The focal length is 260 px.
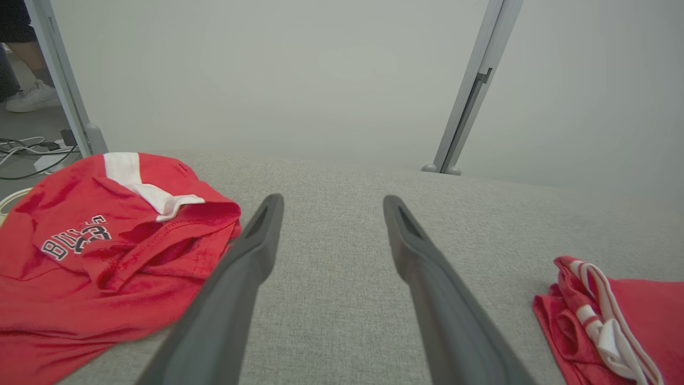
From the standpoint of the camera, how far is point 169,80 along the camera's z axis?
637mm

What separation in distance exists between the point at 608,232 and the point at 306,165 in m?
0.421

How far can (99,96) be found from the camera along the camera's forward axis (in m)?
0.666

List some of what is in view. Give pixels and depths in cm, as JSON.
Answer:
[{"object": "garment", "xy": [615, 316], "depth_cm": 17.2}]

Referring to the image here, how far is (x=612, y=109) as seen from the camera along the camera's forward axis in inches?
24.36

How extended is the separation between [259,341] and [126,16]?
74.9 centimetres

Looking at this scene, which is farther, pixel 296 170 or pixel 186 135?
pixel 186 135

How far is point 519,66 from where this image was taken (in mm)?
584

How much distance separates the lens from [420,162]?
0.732 metres

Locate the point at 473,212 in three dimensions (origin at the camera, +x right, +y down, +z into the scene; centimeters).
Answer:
(17.0, 3.5, 33.2)

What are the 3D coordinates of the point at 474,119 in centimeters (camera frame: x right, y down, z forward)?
(34.0, -16.7, 65.9)

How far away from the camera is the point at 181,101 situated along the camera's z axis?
0.666m

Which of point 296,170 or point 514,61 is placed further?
point 514,61

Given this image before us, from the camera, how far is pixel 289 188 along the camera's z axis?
340mm

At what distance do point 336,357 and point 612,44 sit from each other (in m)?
0.829

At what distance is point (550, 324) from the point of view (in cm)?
19.9

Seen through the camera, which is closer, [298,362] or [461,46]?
[298,362]

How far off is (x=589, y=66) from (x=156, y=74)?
3.365ft
